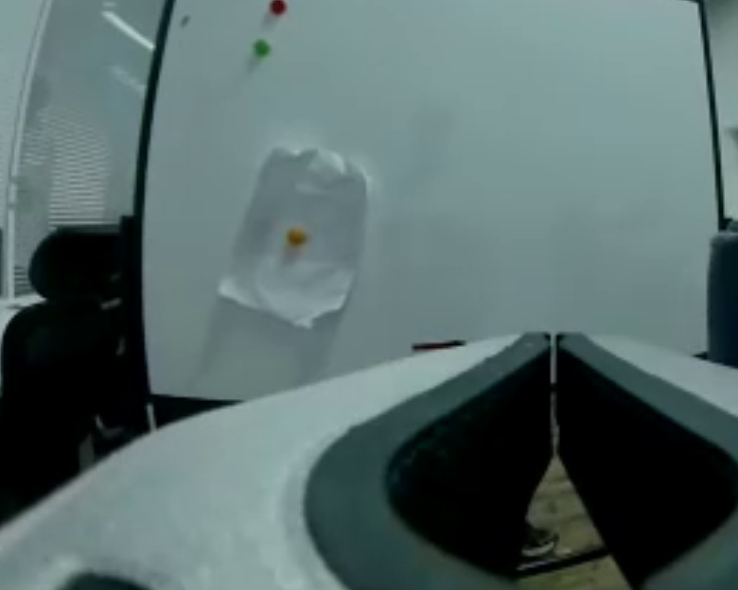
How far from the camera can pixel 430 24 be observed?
70.0 cm

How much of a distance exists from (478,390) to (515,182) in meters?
0.73

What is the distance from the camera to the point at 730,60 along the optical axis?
2.03 metres

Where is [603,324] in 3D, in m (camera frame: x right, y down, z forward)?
(0.446, 0.084, 0.792)

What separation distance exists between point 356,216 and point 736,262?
2.222 ft

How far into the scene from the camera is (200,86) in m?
0.75

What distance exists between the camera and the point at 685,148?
717 mm

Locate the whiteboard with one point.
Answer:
(435, 168)

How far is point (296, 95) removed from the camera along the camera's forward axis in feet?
2.43

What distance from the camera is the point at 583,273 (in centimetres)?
77.4

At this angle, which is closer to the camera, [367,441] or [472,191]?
[367,441]

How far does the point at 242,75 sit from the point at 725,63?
3.38 m

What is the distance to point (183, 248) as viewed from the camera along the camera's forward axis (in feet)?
2.62

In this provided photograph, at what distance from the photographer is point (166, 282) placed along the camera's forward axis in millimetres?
812

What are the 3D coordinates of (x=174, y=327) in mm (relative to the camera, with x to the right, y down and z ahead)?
(-341, 69, 826)

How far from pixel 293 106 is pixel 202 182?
0.678 ft

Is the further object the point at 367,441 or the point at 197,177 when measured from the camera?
the point at 197,177
